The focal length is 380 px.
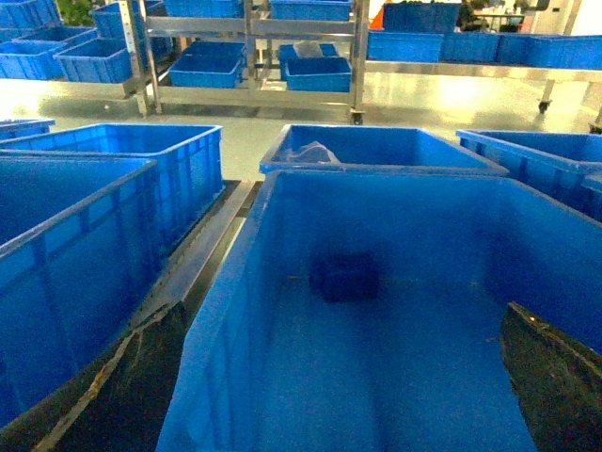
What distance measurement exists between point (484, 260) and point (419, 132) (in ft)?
1.61

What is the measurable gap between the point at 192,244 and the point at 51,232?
35.3cm

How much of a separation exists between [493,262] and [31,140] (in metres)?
0.83

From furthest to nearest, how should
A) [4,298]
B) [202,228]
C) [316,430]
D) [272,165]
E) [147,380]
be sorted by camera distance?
[202,228], [272,165], [316,430], [4,298], [147,380]

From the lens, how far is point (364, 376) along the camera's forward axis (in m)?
0.38

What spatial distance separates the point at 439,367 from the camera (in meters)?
0.39

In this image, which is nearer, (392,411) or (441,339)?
(392,411)

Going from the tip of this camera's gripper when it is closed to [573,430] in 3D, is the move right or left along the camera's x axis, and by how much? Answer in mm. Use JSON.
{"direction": "right", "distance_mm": 47}

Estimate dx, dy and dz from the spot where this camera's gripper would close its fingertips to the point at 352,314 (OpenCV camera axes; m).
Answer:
(0.044, 0.074, 0.371)

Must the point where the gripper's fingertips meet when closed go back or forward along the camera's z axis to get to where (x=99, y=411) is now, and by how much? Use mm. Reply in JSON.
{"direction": "back", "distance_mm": 35}

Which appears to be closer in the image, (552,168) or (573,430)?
(573,430)

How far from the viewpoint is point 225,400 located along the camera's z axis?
0.675 ft

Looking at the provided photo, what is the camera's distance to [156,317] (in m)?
0.09

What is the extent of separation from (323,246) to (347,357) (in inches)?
6.80

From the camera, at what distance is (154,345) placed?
0.08 metres

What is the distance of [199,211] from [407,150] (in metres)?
0.53

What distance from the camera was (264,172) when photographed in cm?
51.6

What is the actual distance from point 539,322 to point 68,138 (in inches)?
37.88

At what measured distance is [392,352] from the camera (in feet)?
1.35

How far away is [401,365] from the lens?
15.55 inches

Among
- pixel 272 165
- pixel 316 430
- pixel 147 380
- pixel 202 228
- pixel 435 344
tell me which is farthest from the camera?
pixel 202 228

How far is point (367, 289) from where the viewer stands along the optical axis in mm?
492

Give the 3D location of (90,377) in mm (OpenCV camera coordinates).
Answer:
(-42, 27, 72)

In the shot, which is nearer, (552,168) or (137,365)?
(137,365)

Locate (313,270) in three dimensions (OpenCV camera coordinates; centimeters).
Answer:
(0.6, 4.9, 53.4)

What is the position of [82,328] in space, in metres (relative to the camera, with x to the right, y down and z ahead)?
(-0.214, 0.087, 0.354)

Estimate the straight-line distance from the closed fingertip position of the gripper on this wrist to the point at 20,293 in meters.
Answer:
0.28
